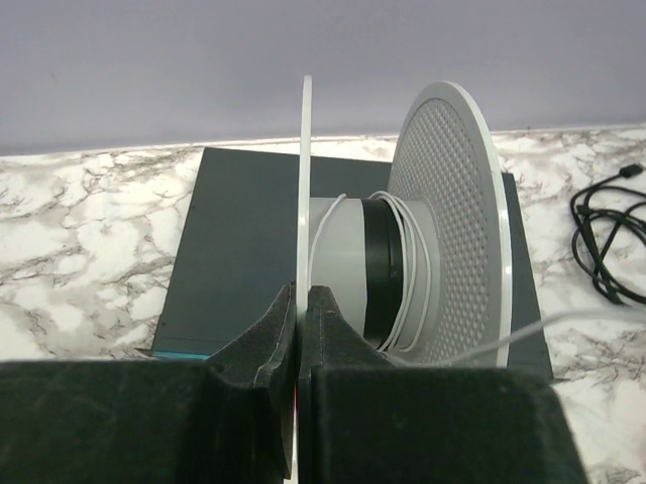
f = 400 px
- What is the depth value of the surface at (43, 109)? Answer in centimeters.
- about 53.1 centimeters
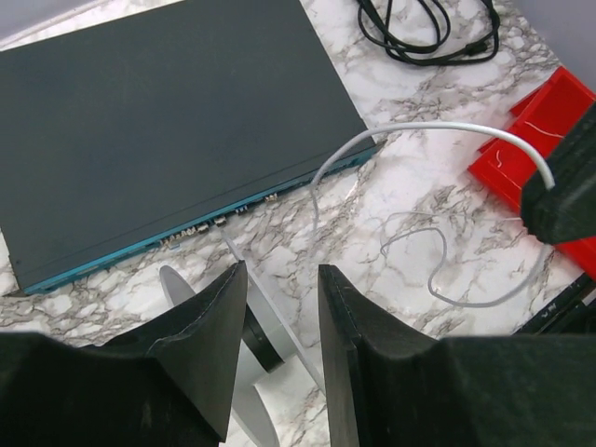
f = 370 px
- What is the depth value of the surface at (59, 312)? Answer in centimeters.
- about 42.7 centimeters
